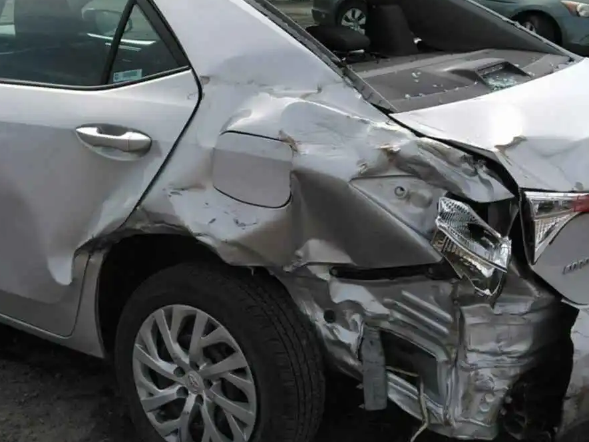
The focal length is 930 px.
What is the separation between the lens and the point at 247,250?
2.71m

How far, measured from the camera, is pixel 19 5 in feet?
11.2

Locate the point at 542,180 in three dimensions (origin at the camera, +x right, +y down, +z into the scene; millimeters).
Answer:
(655, -110, 2541)

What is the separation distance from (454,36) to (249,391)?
1.90m

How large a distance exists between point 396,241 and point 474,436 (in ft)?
1.95

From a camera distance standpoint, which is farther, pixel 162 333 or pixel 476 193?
pixel 162 333

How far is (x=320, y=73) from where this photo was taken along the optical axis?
109 inches

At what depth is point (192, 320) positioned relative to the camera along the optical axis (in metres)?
2.91

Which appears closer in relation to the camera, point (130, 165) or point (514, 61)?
point (130, 165)

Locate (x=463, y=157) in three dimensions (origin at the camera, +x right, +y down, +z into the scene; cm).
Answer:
(44, -17, 251)

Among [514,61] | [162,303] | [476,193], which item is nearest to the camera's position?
[476,193]

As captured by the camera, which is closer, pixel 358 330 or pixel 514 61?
pixel 358 330

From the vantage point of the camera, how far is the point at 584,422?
271 centimetres

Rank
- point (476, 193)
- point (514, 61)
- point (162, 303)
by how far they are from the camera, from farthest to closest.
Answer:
point (514, 61) > point (162, 303) > point (476, 193)

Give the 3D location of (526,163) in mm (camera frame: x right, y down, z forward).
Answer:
(615, -155, 2544)

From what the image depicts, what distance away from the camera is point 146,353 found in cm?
302

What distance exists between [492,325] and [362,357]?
371 millimetres

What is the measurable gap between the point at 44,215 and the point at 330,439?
130 centimetres

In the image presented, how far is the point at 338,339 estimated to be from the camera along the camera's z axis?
2709mm

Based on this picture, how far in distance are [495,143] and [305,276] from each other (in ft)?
2.11

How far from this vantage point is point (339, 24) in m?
3.60

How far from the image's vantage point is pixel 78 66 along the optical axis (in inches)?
126

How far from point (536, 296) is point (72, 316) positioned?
5.13 ft
